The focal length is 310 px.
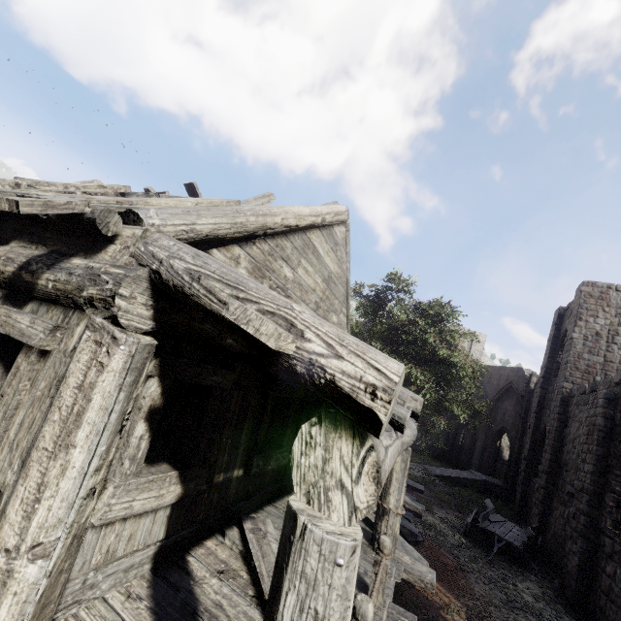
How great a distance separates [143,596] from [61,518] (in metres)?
1.51

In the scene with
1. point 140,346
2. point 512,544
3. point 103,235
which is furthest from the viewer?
point 512,544

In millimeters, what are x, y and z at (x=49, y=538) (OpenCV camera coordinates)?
(-1696, 1476, 2014)

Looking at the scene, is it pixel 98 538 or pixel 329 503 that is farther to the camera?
pixel 98 538

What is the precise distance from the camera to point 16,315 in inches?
107

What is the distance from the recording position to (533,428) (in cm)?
1944

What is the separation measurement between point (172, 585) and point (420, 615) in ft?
23.9

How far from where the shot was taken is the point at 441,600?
8.11 m

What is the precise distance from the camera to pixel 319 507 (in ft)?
5.68

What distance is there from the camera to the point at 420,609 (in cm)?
743

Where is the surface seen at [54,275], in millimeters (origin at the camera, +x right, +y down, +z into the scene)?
(-2279, -316, 2768)

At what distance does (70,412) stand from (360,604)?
9.46 feet

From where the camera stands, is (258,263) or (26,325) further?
(258,263)

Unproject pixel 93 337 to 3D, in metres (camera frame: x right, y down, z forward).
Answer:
(-1.60, 0.20, 2.29)

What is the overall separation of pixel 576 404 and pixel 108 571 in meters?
18.4

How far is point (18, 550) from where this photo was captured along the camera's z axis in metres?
1.94

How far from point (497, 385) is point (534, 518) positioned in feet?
46.8

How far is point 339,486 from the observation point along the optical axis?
175 cm

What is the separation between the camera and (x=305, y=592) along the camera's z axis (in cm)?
147

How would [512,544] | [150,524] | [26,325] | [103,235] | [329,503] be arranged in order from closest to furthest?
1. [329,503]
2. [26,325]
3. [103,235]
4. [150,524]
5. [512,544]

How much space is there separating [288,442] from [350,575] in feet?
15.7

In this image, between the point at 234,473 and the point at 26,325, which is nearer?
the point at 26,325

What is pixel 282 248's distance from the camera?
5.20 meters
